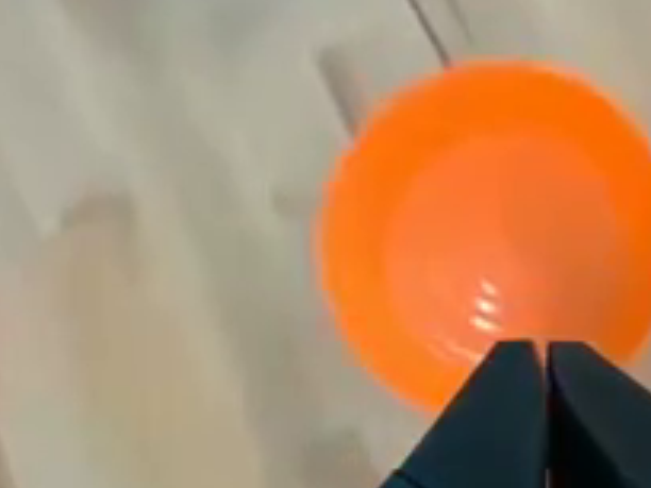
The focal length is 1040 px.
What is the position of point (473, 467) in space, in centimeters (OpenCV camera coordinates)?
(1.1, 1.6, 7.6)

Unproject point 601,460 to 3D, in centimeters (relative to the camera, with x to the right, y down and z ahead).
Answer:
(2.1, 1.7, 7.8)

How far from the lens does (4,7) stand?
18.03 inches

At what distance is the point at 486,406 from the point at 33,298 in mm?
373

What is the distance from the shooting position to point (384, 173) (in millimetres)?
379

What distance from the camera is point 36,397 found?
43.1 centimetres

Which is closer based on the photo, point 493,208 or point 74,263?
point 493,208

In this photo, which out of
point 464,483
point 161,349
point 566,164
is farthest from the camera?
point 161,349

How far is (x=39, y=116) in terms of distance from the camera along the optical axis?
44.6cm

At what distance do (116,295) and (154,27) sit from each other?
11.0cm

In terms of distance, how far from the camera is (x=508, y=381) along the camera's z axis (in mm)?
93

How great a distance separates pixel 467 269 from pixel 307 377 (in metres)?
0.073

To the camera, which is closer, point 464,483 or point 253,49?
point 464,483

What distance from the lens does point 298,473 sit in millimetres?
396

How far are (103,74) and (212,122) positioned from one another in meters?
0.053

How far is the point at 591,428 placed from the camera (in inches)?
3.23

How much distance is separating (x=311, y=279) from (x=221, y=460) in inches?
3.01

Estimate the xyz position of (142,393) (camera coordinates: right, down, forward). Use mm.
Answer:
(-69, 58, 418)

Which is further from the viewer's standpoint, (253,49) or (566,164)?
(253,49)

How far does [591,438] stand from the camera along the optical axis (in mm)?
81

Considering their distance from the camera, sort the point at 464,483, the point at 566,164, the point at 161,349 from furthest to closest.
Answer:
1. the point at 161,349
2. the point at 566,164
3. the point at 464,483

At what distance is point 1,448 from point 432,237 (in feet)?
0.627

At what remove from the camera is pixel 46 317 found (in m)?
0.434
